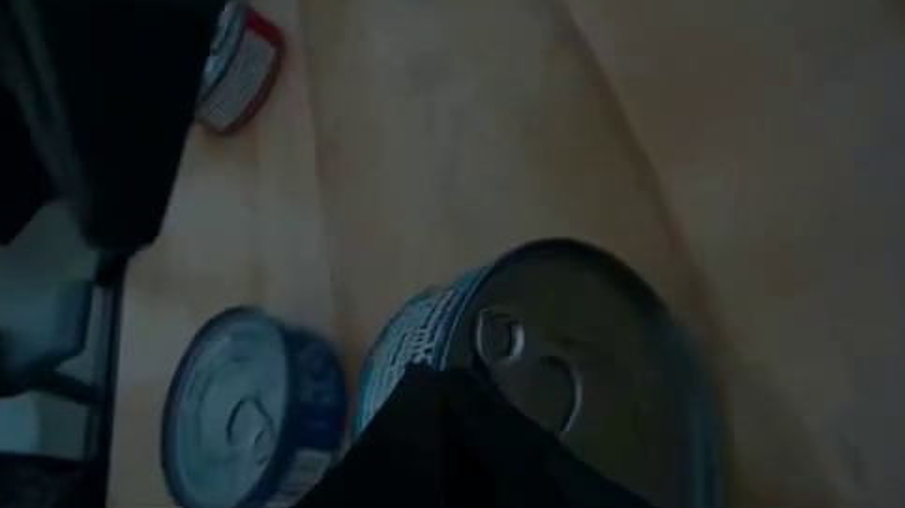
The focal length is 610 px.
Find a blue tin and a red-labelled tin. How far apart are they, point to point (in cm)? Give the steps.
Blue tin: at (255, 396), depth ≈ 22.7 cm
Red-labelled tin: at (248, 42), depth ≈ 35.0 cm
Offset across the image ≈ 18.2 cm
Depth offset = 35.0 - 22.7 = 12.3 cm
Straight-line distance = √(offset across the image² + depth offset²) = √(18.2² + 12.3²) = 22.0 cm
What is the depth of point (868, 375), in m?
0.130
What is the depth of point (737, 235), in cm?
15.8
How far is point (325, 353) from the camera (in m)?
0.244
